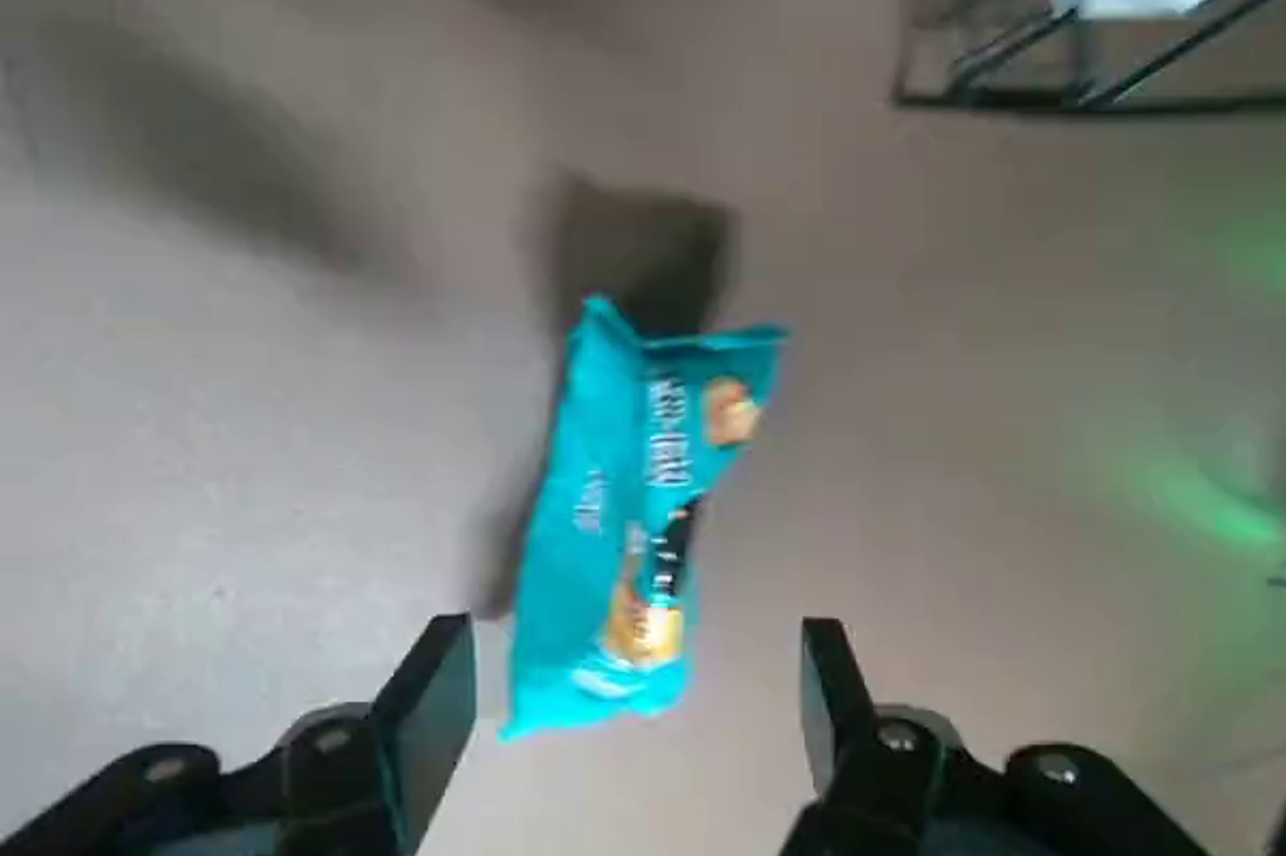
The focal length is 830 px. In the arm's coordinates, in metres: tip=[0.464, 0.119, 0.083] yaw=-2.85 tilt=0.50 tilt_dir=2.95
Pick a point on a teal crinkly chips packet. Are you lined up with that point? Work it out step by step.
Teal crinkly chips packet: pixel (638, 514)
Going straight down, the gripper lands at: (531, 477)
Error right in the image ≈ 0.015 m
Error up in the image ≈ 0.005 m (measured parallel to the ground, though from here the point appears below the landing spot)
Image right, in the arm's axes = (cos(yaw), sin(yaw)) = (cos(-2.85), sin(-2.85)) = (-0.958, -0.287)
Image up, in the arm's axes = (-sin(yaw), cos(yaw)) = (0.287, -0.958)
Move = error right · image right + error up · image up = 0.015 · (-0.958, -0.287) + 0.005 · (0.287, -0.958) = (-0.013, -0.009) m
New position = tip + move = (0.464, 0.119) + (-0.013, -0.009) = (0.451, 0.110) m
Distance to move = √((-0.013)² + (-0.009)²) = 0.016 m
Lined up (within 0.02 m)? 0.016 < 0.02, so yes
